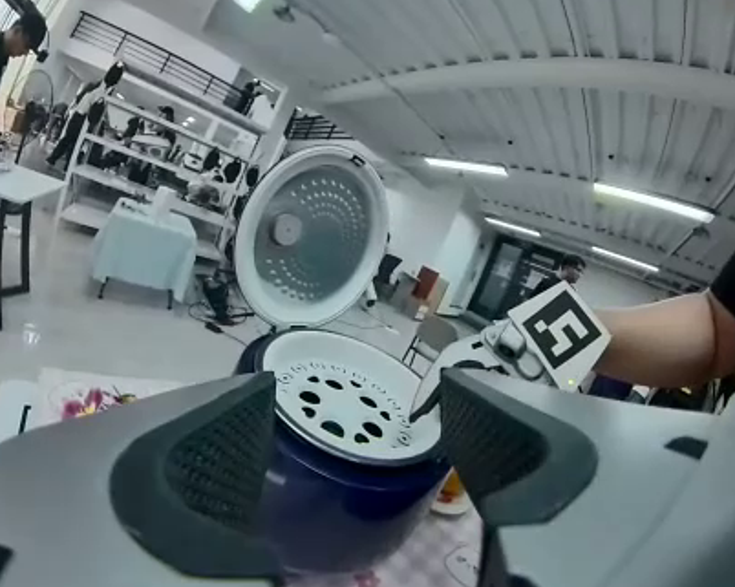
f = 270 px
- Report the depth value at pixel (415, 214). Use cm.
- I'd estimate 488.7 cm.
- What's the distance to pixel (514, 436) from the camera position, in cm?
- The camera is 6.1 cm from pixel (514, 436).
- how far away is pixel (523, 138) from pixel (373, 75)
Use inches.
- Around 72.8 in.
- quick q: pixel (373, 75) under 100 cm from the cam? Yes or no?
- No
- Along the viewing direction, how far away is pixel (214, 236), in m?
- It's roughly 3.335 m from the lens.
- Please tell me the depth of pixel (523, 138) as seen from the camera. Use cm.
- Depth: 260.7 cm.
